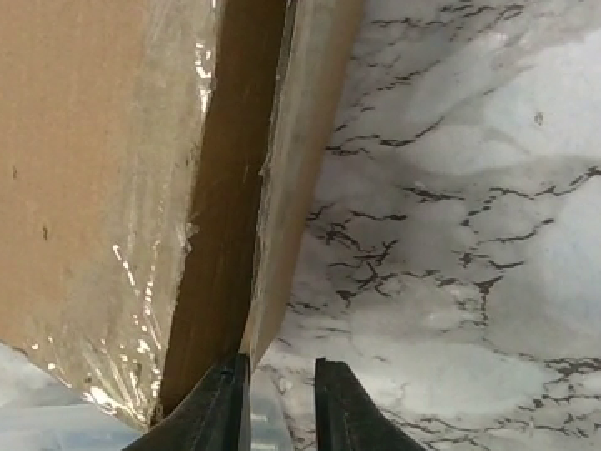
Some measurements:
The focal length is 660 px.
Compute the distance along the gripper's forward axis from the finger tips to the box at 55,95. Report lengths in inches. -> 1.5 inches
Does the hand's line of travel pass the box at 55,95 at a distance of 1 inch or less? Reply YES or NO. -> NO
